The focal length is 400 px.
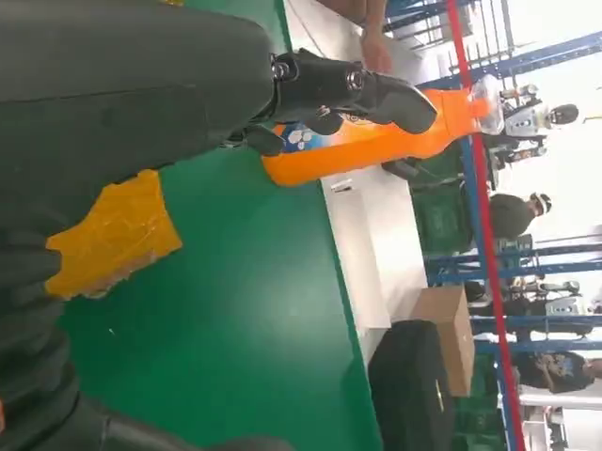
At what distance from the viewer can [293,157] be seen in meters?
0.573

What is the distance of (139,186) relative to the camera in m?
0.393

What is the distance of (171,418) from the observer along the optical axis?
371mm

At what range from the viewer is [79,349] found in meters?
0.328

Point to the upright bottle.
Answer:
[364, 140]

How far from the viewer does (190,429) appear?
15.12 inches
